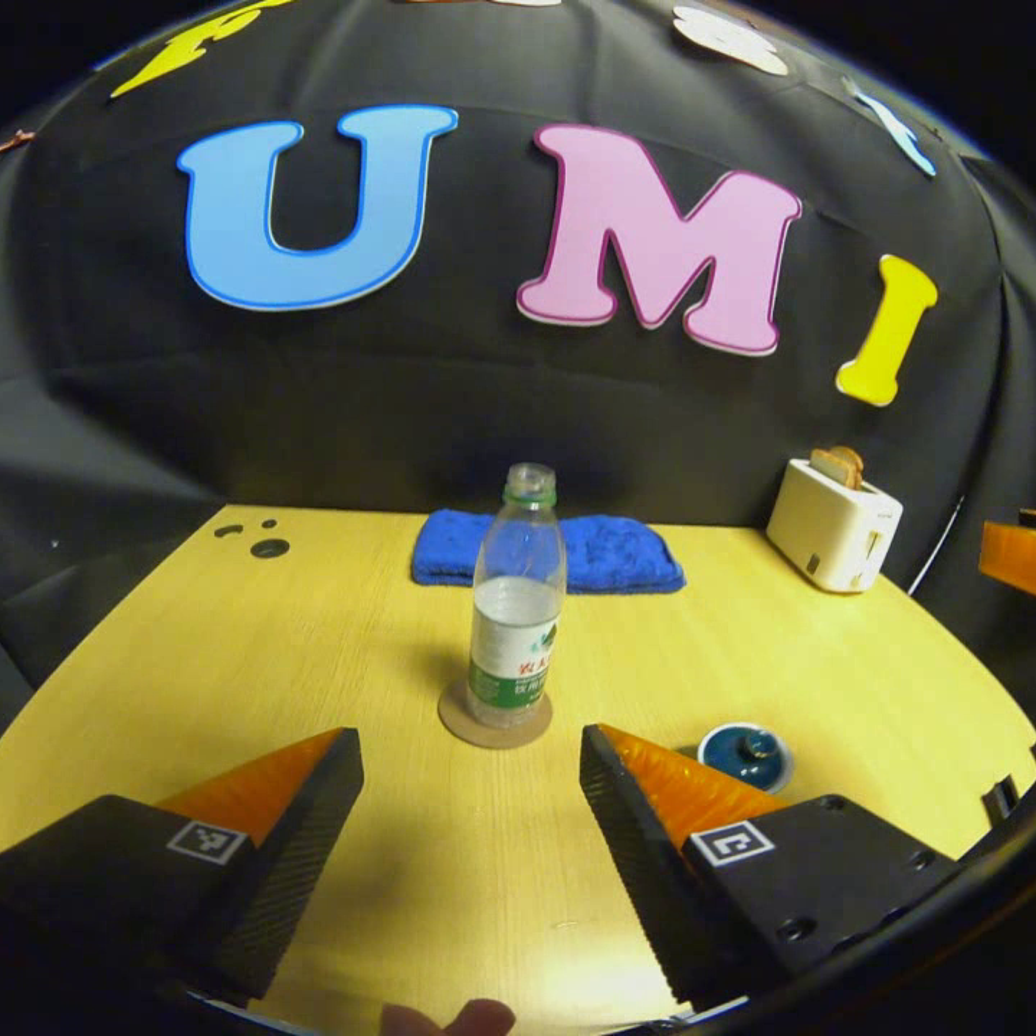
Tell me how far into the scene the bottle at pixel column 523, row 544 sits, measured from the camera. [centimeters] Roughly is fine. About 27 cm from the camera.
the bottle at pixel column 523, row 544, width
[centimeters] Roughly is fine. I'd put it at 6 cm.
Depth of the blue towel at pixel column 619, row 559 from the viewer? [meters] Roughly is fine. Depth: 0.56 m.
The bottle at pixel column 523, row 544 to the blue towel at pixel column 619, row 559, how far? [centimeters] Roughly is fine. Just about 33 cm.
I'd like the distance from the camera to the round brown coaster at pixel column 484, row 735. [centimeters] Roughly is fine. Depth: 33 cm.
